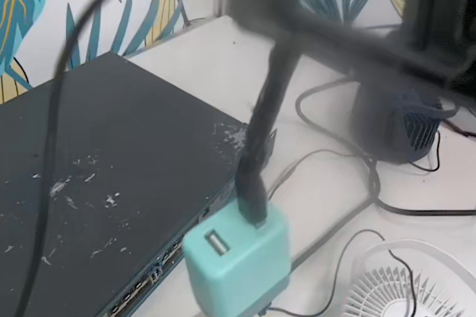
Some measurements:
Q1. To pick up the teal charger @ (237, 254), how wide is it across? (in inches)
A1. Approx. 1.7 in.

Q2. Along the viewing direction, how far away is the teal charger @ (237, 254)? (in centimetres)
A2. Approx. 15.8 cm.

